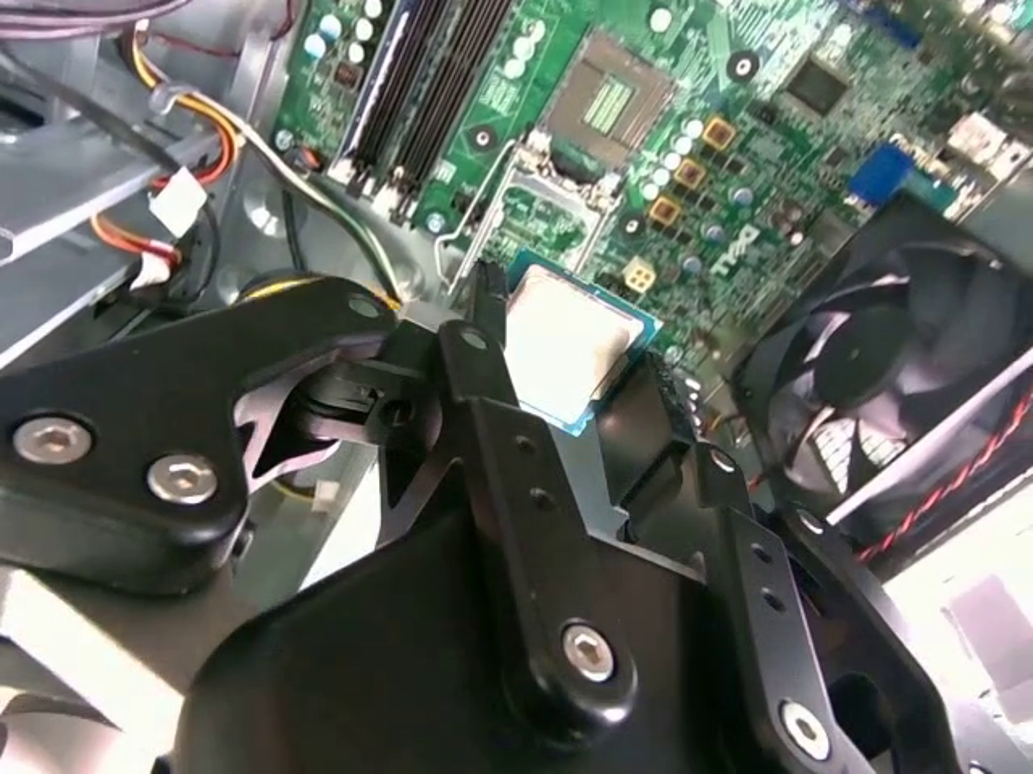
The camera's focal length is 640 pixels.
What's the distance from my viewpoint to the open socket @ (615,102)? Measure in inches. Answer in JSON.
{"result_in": 10.0}
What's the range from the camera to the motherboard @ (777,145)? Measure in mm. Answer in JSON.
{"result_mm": 262}
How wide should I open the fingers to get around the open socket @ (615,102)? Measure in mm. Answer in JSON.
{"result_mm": 39}
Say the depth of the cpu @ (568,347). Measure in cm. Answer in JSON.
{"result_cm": 15.2}
